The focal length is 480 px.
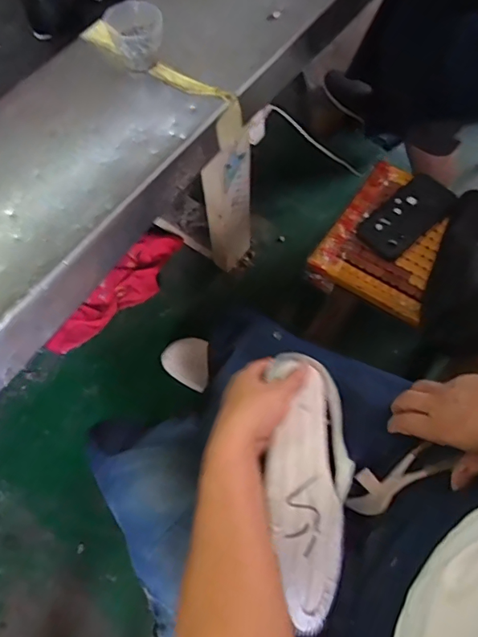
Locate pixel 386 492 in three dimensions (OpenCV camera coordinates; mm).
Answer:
(160, 189, 515)

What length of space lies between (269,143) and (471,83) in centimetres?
61.0

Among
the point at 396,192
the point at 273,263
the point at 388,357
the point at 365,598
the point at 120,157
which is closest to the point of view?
the point at 365,598

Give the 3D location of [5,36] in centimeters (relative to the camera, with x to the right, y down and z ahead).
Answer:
(-32.1, -38.7, 65.8)

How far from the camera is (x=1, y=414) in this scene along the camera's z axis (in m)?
1.104

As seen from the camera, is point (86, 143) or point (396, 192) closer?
point (86, 143)

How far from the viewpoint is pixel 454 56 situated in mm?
849

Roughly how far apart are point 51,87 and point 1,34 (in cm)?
18.3

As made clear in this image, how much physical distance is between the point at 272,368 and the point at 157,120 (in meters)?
0.309

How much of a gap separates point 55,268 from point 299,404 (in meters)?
0.286

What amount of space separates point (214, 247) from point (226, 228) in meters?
0.110

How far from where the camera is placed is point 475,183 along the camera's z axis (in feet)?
4.574

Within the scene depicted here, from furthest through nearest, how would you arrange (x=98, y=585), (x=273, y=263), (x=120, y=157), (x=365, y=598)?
(x=273, y=263) > (x=98, y=585) > (x=120, y=157) > (x=365, y=598)

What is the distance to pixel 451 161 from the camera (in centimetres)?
133.6

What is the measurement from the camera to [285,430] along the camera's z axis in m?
0.495

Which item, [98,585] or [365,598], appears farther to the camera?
[98,585]

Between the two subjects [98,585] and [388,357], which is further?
[388,357]

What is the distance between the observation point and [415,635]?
0.329m

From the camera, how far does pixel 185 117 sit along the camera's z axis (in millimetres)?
541

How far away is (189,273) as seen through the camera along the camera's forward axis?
49.42 inches

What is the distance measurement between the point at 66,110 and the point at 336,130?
3.514 ft

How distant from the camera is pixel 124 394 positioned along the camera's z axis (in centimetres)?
117.8

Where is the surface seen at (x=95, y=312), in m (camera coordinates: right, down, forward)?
(-0.368, -0.016, 1.217)
